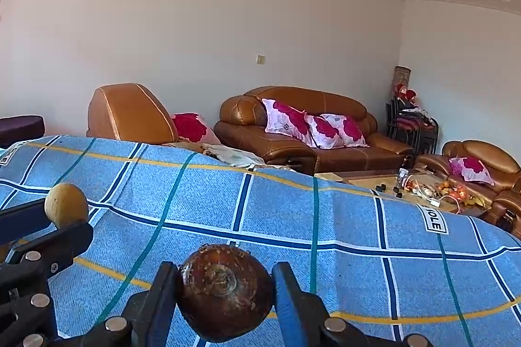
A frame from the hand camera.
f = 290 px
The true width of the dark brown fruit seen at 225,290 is 3.8 cm.
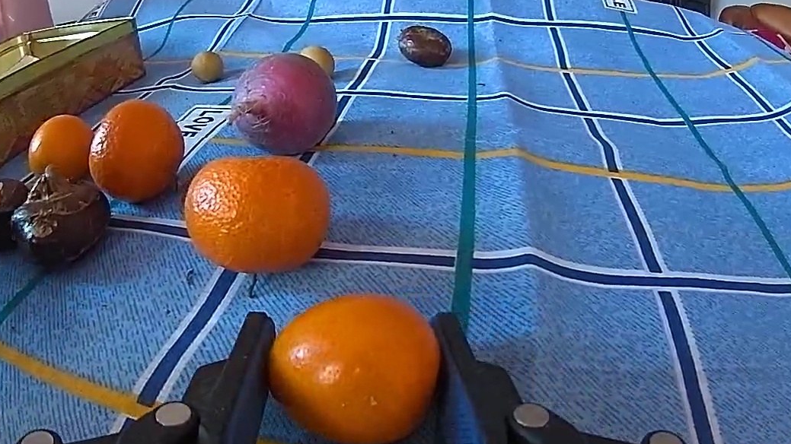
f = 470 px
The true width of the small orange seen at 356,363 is 3.6 cm.
